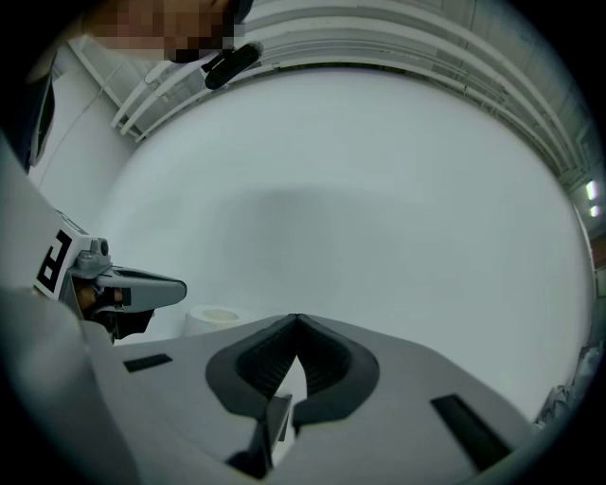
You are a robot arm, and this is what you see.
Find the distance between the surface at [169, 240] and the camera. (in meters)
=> 0.238 m.
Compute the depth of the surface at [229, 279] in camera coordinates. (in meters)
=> 0.191 m.
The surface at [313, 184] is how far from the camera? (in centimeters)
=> 22.6 cm.
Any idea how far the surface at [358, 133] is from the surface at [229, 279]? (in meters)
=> 0.388 m.
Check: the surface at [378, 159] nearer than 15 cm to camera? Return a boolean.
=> False
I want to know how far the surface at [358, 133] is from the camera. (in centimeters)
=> 26.5 cm.
